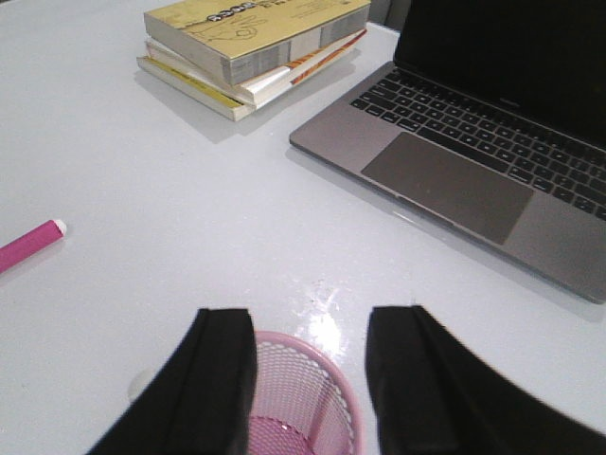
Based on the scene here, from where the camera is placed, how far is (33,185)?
0.404 m

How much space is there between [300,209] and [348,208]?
0.141 ft

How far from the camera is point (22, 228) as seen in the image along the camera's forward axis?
371 mm

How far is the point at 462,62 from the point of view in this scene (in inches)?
20.74

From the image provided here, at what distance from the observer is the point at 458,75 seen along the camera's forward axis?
536 mm

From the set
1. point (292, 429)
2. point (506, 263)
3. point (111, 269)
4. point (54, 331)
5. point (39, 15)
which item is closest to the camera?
point (292, 429)

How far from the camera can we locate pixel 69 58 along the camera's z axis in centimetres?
54.7

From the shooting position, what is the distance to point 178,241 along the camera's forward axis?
1.226 ft

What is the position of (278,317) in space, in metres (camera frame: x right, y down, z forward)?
(-0.015, 0.072, 0.333)

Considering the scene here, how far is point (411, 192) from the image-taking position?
415mm

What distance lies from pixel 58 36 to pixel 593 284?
63.0 centimetres

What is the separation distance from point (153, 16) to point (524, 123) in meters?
0.408

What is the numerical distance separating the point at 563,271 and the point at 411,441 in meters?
0.349

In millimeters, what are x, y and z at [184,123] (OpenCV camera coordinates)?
(-119, -95, 478)

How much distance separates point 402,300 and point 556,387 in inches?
4.44

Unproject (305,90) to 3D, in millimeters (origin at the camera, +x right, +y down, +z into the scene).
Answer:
(6, -144, 535)

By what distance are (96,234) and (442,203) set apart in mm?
291

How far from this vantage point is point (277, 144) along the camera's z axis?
46.5 cm

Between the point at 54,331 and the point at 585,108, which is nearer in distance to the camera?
the point at 54,331

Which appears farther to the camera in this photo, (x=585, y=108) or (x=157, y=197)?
(x=585, y=108)

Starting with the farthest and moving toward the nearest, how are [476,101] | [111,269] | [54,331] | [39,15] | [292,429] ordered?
[39,15] → [476,101] → [111,269] → [54,331] → [292,429]

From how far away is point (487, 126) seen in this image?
1.614ft

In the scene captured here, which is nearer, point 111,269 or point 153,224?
point 111,269
